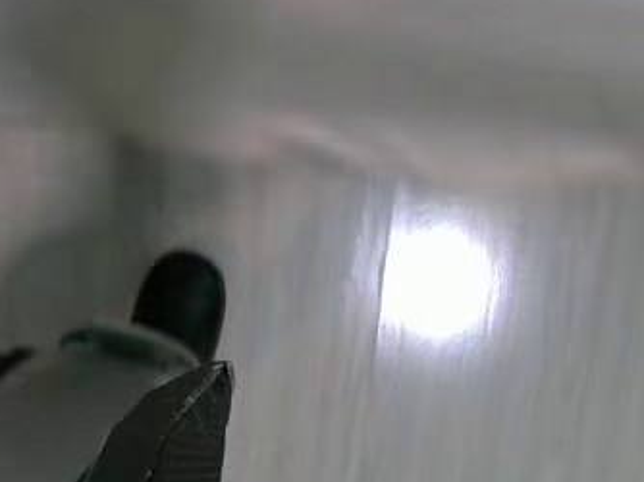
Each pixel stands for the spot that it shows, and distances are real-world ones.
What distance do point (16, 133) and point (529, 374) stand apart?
431mm

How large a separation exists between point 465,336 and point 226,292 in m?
0.193

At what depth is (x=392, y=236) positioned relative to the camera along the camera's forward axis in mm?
625

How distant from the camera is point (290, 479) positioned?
61.8 centimetres

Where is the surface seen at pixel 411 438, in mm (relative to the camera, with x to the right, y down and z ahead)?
(73, 160, 621)

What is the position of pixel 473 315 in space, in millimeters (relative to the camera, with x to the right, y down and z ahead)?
(123, 60, 626)

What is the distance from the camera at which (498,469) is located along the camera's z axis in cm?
62.3

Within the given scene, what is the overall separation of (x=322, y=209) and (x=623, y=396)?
0.292 m

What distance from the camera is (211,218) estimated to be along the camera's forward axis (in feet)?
1.994

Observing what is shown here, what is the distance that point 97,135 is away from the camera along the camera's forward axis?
1.971 feet

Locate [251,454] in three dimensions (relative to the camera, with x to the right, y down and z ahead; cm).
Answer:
(-5.5, 16.8, 61.5)

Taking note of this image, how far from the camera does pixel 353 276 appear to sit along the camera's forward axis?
619mm

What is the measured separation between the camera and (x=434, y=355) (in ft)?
2.036

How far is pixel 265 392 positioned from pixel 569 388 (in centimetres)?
24.8

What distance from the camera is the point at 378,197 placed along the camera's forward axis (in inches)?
24.31

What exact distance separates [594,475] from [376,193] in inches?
11.65

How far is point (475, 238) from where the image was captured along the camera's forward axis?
628 mm

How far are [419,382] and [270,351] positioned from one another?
0.396 ft
